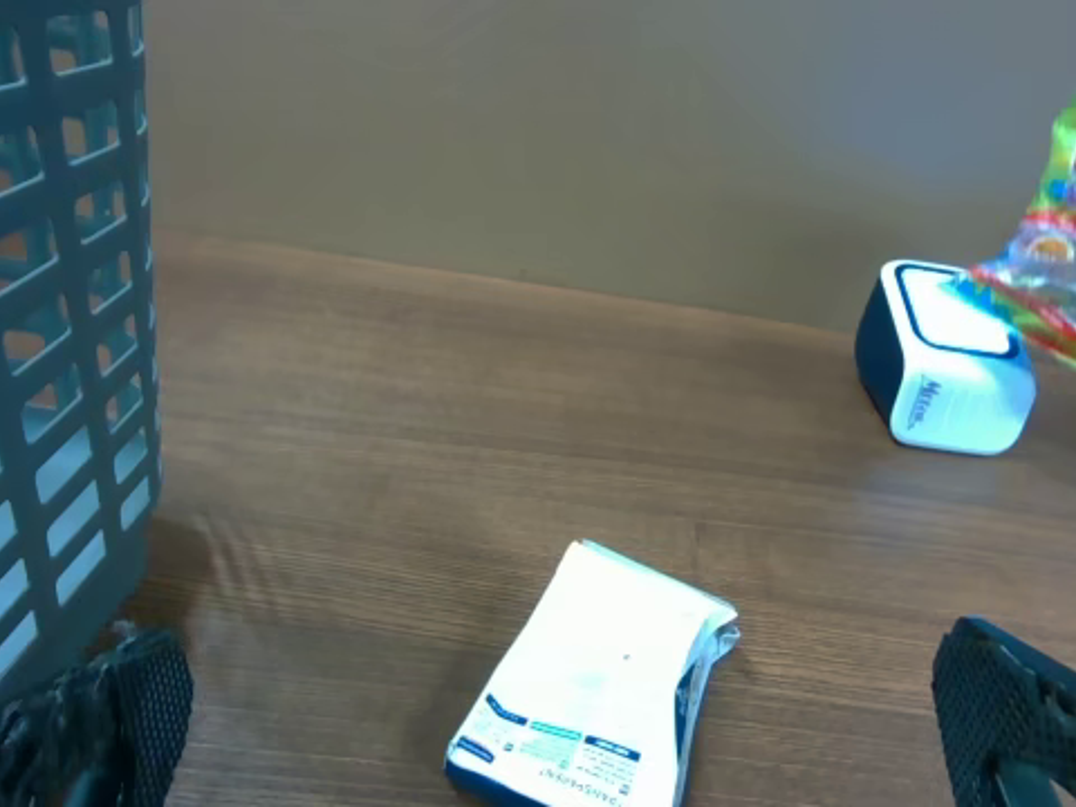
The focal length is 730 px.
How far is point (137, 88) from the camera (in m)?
0.221
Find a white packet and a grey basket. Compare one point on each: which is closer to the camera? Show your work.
White packet: pixel (577, 731), depth ≈ 24.9 cm
Grey basket: pixel (5, 422), depth ≈ 18.8 cm
Depths: 18.8 < 24.9
Closer to the camera: grey basket
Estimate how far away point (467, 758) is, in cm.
24.0
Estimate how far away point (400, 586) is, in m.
0.325
